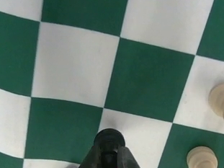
Compared to point 192,5, how much farther from the lens is point 163,140 in centimetres?
=> 2.3 cm.
Point 22,13 is how far from point 192,5 in centimetres?
=> 7.7 cm.
distance camera point 22,13
Answer in centimetres.
=> 14.5 cm.
What's the z-distance of point 58,130 from the camera in centimetres?
=> 16.5 cm.
Could you tell me how far apart point 163,140 and point 56,87 really are in centimetres?
=> 6.3 cm.
Does the gap between the lens and point 56,87 exceed 7 cm?
=> Yes.
